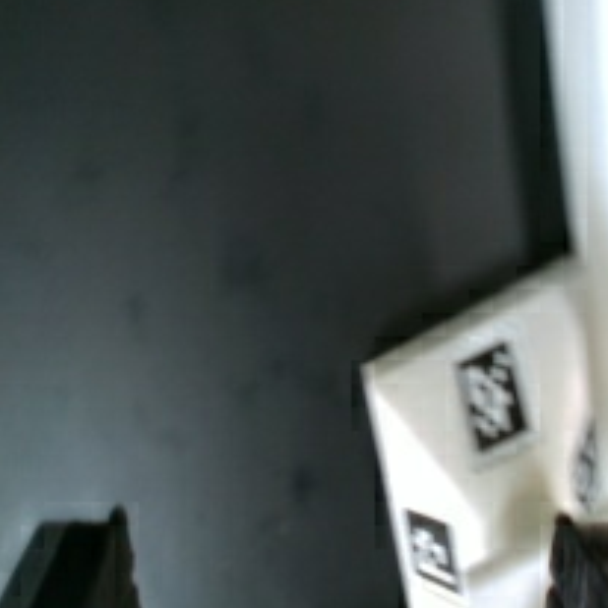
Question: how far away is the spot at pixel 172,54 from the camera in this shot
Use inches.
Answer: It's about 6.4 inches away.

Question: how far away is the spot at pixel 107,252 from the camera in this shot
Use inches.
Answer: It's about 7.0 inches away.

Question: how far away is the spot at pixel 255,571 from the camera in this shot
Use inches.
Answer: It's about 8.2 inches away.

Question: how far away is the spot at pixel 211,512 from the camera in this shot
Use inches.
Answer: It's about 7.9 inches away.

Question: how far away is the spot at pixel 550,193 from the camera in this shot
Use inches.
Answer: It's about 6.9 inches away.

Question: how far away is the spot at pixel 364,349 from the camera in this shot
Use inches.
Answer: It's about 7.4 inches away.

